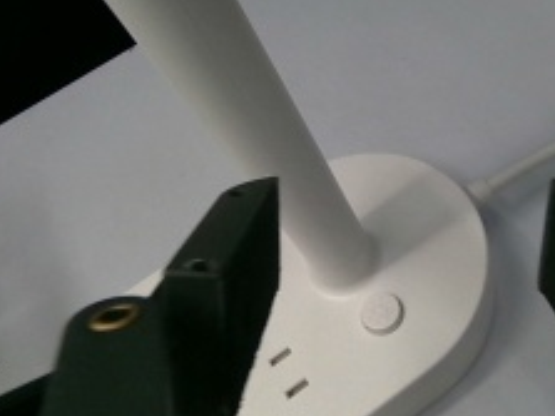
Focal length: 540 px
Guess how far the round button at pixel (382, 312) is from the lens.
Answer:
179 mm
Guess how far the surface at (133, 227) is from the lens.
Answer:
298 mm
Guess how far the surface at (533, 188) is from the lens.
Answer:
215 mm
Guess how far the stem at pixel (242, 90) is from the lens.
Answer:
120 mm
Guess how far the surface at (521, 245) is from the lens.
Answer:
204 mm
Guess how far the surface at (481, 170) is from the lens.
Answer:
231 mm
